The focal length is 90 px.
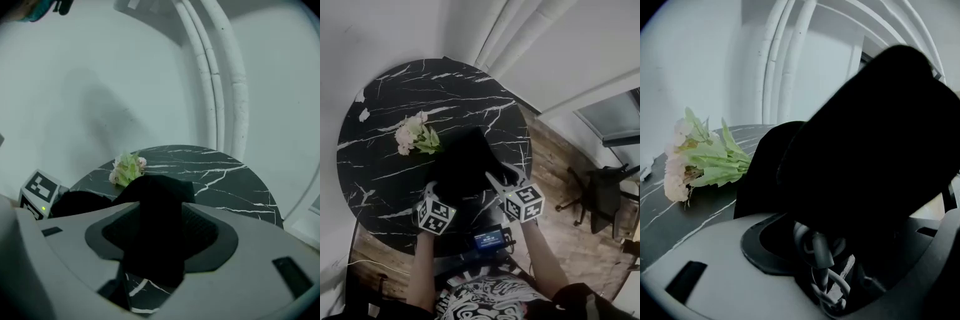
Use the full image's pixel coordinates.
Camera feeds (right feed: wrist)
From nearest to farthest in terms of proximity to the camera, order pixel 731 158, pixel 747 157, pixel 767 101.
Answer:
pixel 731 158 < pixel 747 157 < pixel 767 101

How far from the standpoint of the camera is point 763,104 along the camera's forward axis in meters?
0.57

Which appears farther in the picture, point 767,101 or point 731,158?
point 767,101

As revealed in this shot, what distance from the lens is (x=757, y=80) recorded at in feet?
1.54

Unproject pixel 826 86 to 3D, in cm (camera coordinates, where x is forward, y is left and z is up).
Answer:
(70.4, -21.7, 66.9)

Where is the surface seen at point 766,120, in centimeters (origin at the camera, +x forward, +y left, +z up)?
(63.5, 24.4, 27.2)

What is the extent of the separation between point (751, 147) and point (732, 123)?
70.2 centimetres

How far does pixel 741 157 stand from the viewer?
0.13 m

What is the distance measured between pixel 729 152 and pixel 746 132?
24.4cm

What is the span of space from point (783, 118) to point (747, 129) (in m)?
0.32

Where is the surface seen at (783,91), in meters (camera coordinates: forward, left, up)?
(0.537, 0.124, 0.438)

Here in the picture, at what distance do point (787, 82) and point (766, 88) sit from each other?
0.455 feet

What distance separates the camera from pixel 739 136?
299 millimetres

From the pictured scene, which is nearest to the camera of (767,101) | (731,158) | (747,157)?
(731,158)

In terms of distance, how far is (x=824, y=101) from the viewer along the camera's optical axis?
778 mm

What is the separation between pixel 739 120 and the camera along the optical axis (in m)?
0.66

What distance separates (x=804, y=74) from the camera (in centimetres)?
62.0

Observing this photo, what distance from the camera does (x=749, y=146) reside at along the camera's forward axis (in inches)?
9.64

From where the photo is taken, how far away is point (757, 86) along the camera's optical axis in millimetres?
487

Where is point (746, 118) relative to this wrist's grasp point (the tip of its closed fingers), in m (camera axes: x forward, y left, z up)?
(0.523, 0.422, 0.351)

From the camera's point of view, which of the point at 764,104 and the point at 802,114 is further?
the point at 802,114

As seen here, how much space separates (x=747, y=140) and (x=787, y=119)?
433 mm

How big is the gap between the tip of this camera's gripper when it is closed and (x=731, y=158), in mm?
137

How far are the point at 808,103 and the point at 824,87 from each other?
209mm
